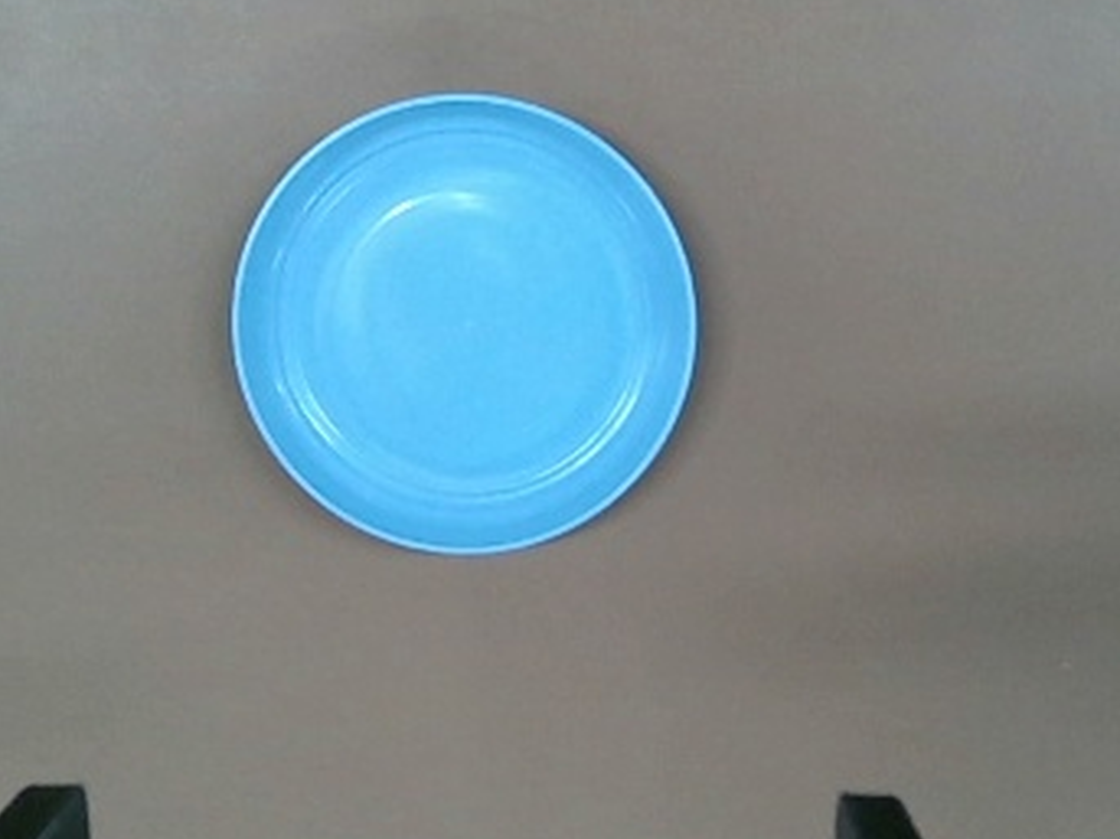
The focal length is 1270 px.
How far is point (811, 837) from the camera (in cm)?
59.8
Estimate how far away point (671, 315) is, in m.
0.548
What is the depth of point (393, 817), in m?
0.598
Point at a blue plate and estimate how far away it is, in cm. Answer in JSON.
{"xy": [465, 334], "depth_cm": 56.0}
